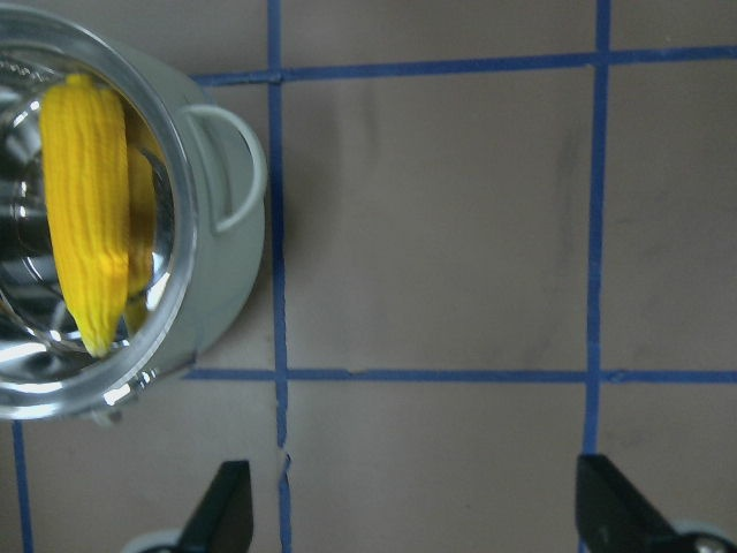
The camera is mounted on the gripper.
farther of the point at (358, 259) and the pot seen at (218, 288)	point at (358, 259)
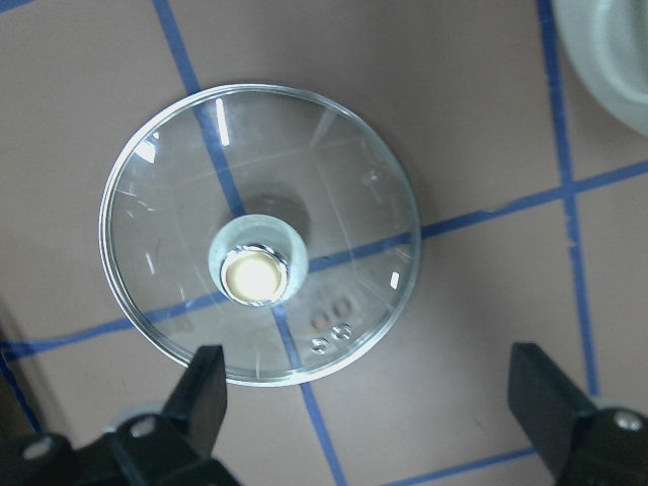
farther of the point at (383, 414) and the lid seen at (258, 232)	point at (383, 414)
